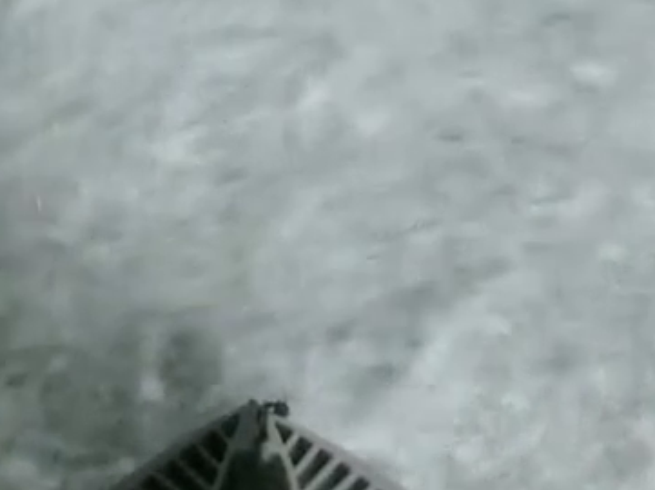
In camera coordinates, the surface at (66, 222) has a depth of 150 mm.
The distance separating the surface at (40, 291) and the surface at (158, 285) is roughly 21 mm.
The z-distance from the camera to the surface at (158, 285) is 146 mm.
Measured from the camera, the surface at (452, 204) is 148 mm away.
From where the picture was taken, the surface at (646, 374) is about 140 mm away.
